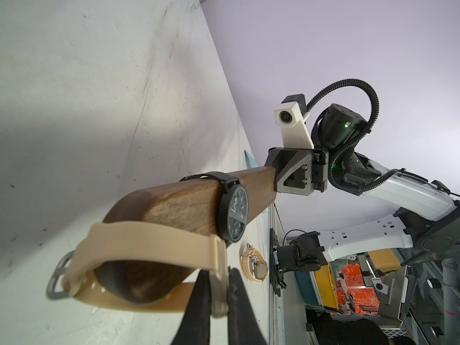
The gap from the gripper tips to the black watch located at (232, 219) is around 4.9 centimetres.
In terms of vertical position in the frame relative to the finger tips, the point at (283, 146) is further up.
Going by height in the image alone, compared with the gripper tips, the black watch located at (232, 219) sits higher.
